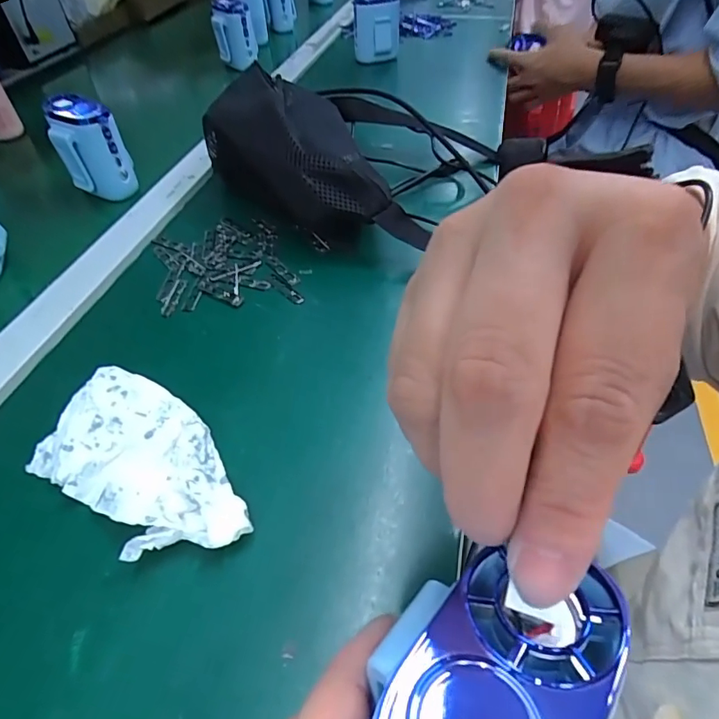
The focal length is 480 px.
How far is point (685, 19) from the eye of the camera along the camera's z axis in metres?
0.579

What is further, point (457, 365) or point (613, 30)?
point (613, 30)

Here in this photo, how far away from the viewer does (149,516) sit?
236 mm

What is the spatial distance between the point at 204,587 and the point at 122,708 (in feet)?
0.172

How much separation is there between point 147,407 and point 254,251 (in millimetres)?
172

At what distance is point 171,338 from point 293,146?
18.3 centimetres

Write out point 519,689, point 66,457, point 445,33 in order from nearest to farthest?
1. point 519,689
2. point 66,457
3. point 445,33

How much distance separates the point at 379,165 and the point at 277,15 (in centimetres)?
60.4

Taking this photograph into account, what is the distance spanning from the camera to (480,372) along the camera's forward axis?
3.57 inches

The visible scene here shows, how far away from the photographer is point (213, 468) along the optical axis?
0.263 metres

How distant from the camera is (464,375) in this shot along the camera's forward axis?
92 millimetres

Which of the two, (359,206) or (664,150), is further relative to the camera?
(664,150)

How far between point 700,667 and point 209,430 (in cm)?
24.3

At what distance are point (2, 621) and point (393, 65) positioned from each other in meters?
0.809

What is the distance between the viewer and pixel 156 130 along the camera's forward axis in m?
1.086

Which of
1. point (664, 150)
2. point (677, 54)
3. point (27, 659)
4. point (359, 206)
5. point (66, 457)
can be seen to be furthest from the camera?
point (664, 150)

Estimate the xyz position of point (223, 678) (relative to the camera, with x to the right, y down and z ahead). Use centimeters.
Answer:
(-5.8, 13.6, 20.3)

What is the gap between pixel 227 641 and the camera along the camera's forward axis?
21.2 centimetres

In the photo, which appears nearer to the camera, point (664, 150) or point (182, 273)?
point (182, 273)

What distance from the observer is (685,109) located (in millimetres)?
631

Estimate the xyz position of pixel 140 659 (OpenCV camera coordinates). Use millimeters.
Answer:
(-96, 131, 208)

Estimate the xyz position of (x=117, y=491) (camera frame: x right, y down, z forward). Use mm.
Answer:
(-125, 68, 246)

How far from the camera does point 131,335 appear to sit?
0.344 metres
